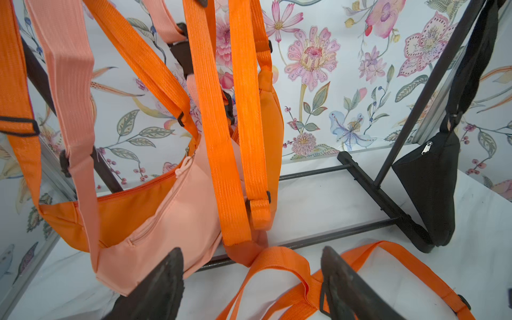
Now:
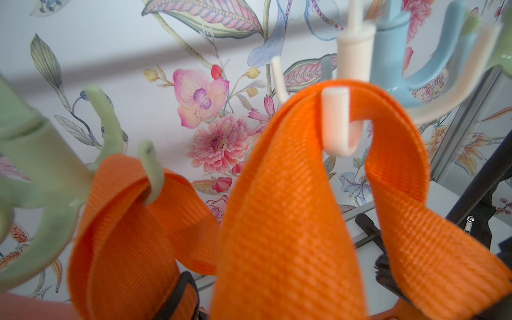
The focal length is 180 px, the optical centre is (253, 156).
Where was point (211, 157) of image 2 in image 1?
[222, 48]
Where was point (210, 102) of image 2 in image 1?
out of view
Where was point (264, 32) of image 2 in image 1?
out of view
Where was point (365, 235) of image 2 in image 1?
[340, 164]
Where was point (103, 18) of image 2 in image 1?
out of view
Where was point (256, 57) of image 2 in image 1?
out of view
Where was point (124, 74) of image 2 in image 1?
out of view
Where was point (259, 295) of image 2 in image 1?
moved
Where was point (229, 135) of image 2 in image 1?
hidden
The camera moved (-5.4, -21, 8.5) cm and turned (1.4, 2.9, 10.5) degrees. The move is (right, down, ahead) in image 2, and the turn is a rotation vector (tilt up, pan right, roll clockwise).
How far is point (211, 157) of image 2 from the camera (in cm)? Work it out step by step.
Same point in image 1: (222, 48)
Lens distortion: small, but non-square pixels can throw off triangulation
Estimated depth: about 33.4 cm
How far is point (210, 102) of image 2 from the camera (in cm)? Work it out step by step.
Same point in image 1: out of view, so can't triangulate
Estimated depth: about 28.5 cm
